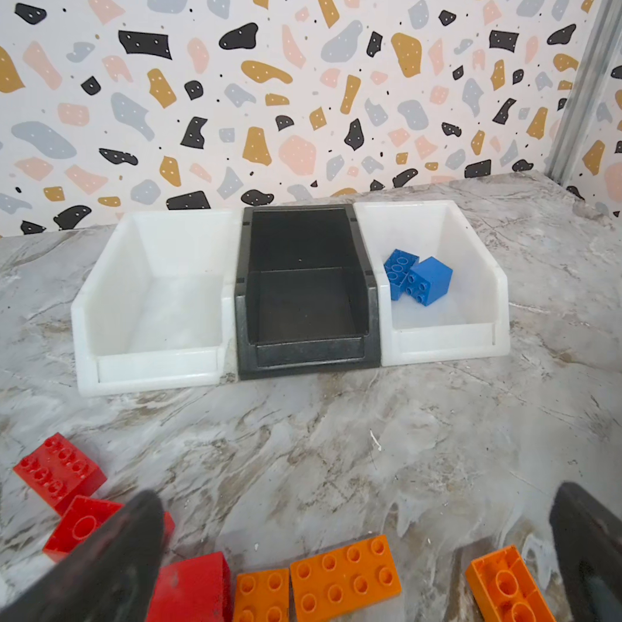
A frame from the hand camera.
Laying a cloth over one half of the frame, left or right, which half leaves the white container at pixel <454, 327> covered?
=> right
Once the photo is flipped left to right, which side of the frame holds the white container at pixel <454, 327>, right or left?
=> left
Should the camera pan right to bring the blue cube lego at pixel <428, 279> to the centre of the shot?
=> yes
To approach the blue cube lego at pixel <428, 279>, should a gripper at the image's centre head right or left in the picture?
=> right
